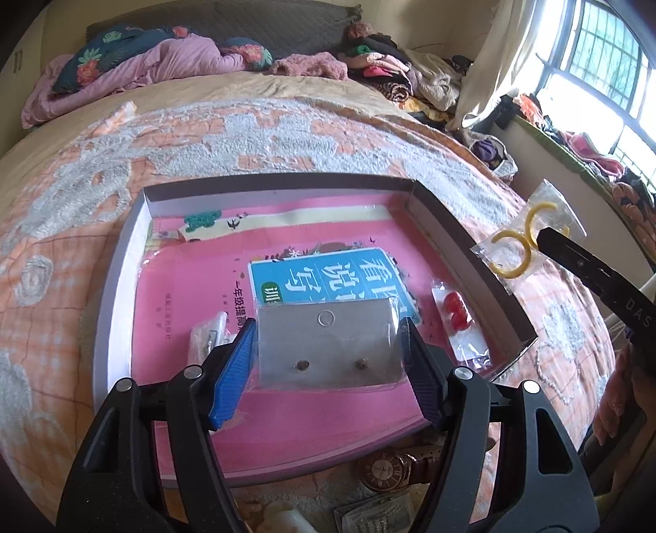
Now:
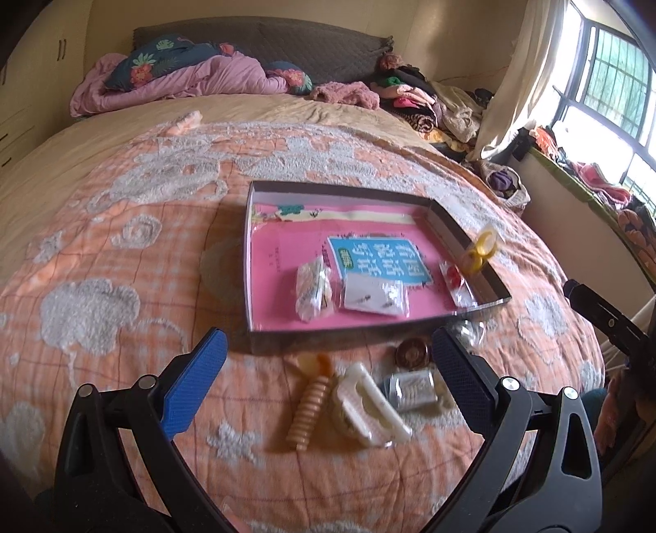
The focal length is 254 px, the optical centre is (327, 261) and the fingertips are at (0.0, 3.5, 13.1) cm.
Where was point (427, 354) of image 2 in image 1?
[407, 470]
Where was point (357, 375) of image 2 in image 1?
[286, 527]
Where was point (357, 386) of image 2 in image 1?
out of view
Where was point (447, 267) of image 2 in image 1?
[444, 293]
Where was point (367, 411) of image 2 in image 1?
out of view
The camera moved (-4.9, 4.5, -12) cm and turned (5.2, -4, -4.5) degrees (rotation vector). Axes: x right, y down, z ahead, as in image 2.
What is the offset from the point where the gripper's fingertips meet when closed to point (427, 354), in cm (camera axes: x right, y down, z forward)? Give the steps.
Match in image 1: (407, 470)
Lens distortion: too large to triangulate
Depth ~ 20.2 cm
Right of the camera ~ 9.0 cm
Down from the camera ~ 8.3 cm
From the fingertips = (right, down, depth) - fingertips = (9.0, 8.3, 20.2) - (0.0, 3.5, 13.1) = (9.0, 4.8, 7.1) cm
Would the fingertips close on that exact spot? no
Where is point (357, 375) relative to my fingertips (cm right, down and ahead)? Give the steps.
Match in image 1: (286, 527)
Lens distortion: too large to triangulate
Depth ~ 17.6 cm
Right of the camera ~ 2.3 cm
Down from the camera ~ 8.6 cm
From the fingertips = (right, down, depth) - fingertips = (2.3, 8.6, 17.6) - (0.0, 3.5, 13.1) = (2.3, 5.1, 4.5) cm
Would the fingertips close on that exact spot? no
